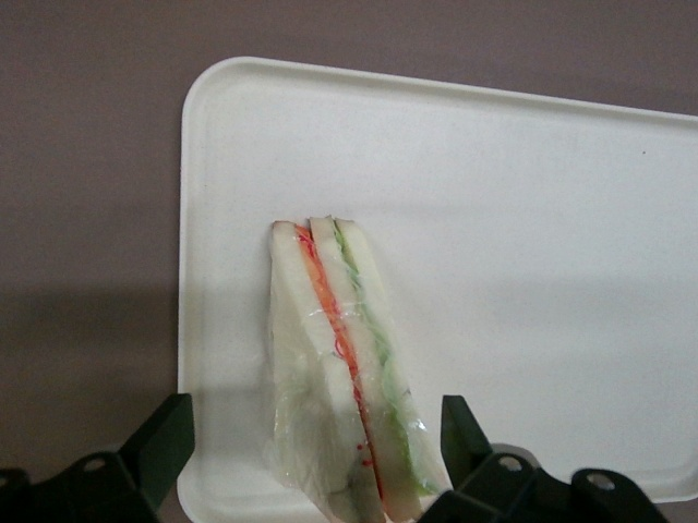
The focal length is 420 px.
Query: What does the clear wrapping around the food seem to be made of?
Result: Thin plastic
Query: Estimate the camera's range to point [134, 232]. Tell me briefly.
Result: Roughly 0.224m.
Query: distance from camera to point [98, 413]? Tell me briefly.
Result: Roughly 0.232m from the viewpoint.
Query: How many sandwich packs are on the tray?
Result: Just one
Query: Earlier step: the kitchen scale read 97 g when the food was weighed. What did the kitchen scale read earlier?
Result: 97 g
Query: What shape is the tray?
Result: It looks like a rectangle with rounded corners.
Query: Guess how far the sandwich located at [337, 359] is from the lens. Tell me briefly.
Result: Depth: 0.185m.
